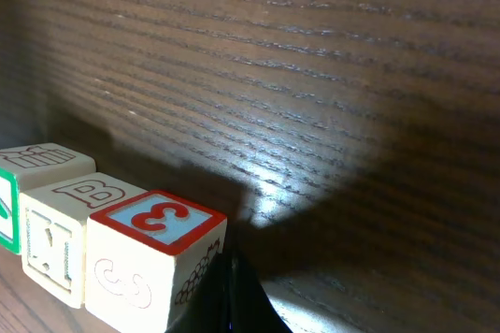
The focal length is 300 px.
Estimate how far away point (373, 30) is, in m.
0.07
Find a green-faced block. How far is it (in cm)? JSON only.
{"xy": [14, 169], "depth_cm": 10.1}
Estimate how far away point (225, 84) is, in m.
0.09
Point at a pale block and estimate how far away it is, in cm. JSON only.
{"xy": [155, 235], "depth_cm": 8.1}
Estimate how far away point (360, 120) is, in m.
0.07
